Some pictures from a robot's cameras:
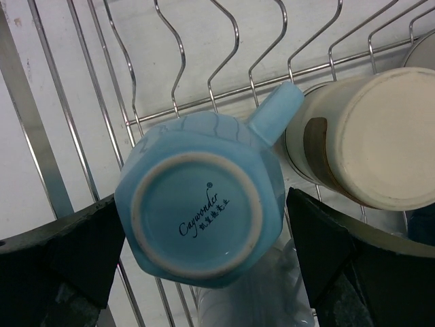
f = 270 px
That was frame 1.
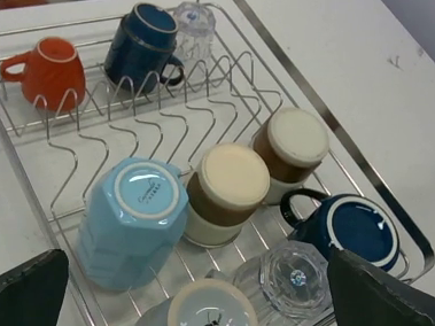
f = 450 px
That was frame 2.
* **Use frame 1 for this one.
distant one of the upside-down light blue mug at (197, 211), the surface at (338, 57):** surface at (338, 57)
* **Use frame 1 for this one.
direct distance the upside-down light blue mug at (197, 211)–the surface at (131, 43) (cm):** 18.5
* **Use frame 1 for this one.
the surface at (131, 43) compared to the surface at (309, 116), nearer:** surface at (309, 116)
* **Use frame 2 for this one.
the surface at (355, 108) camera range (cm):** 66.9
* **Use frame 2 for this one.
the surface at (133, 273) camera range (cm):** 35.4
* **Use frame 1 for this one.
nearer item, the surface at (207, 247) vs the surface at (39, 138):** surface at (207, 247)
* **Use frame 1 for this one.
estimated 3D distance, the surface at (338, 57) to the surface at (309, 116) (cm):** 9.7
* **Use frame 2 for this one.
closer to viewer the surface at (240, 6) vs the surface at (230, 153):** surface at (230, 153)
